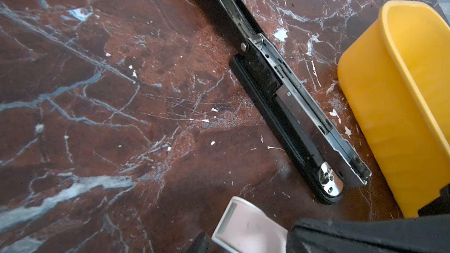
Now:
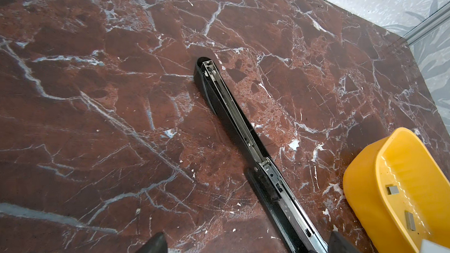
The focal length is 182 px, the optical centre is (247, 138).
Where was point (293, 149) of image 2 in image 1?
[281, 40]
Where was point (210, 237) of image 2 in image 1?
[177, 155]
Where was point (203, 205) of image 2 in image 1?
[157, 113]
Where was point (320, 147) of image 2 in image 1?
[315, 39]
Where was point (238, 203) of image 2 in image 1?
[214, 109]
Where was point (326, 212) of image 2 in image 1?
[334, 113]
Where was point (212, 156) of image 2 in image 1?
[161, 47]
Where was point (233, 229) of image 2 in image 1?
[212, 142]
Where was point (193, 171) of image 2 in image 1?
[132, 68]
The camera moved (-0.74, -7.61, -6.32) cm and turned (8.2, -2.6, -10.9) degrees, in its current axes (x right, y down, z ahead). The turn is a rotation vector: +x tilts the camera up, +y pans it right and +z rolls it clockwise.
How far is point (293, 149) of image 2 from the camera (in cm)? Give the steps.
In image 1: (281, 40)
Lens distortion: small, but non-square pixels can throw off triangulation
Estimated depth ~ 27.0 cm
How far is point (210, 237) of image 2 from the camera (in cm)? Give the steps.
In image 1: (177, 155)
Lens distortion: small, but non-square pixels can throw off triangulation
Estimated depth ~ 19.0 cm
